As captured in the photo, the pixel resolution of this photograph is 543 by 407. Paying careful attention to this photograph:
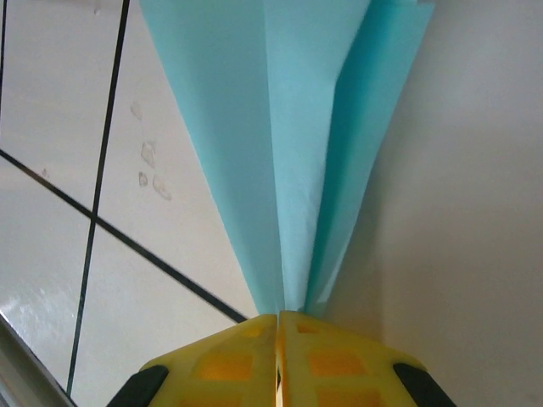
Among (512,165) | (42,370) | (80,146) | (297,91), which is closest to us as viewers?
(512,165)

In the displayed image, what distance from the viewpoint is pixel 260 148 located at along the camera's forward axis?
9.6 centimetres

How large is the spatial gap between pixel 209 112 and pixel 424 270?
7.6cm

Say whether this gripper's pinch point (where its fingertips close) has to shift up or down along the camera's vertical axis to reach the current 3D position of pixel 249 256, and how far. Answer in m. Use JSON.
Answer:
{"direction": "up", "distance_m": 0.020}

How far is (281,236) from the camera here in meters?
0.09

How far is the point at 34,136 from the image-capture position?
0.543ft

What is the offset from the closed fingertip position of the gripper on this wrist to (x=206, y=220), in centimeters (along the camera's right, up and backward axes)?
(-2.3, 3.0, -1.6)

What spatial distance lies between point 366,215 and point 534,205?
33 mm

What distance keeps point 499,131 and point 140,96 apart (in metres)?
0.11

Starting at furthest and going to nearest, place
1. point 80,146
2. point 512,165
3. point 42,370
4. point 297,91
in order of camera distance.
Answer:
point 42,370 → point 80,146 → point 297,91 → point 512,165

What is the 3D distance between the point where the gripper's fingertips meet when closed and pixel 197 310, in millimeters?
35

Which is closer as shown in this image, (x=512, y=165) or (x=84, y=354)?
(x=512, y=165)

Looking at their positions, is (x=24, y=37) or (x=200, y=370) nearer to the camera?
(x=200, y=370)

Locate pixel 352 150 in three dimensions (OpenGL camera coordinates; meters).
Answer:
(0.019, 0.013, -0.080)

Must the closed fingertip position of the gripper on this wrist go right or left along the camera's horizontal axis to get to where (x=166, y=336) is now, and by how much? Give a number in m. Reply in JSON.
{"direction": "left", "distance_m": 0.041}

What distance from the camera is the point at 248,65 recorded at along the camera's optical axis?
96 millimetres

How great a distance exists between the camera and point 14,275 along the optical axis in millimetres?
192

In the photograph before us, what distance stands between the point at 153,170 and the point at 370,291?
84 millimetres

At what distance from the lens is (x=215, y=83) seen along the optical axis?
103mm

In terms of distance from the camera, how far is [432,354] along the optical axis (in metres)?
0.08

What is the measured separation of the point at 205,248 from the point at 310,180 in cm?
4.5

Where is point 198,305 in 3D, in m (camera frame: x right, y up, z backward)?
(-0.025, -0.034, -0.114)

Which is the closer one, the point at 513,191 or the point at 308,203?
the point at 513,191

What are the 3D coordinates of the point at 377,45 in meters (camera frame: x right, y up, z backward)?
(0.023, 0.036, -0.074)

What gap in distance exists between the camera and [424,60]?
72 millimetres

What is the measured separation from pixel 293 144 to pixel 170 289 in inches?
2.80

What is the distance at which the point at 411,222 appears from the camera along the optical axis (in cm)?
7.6
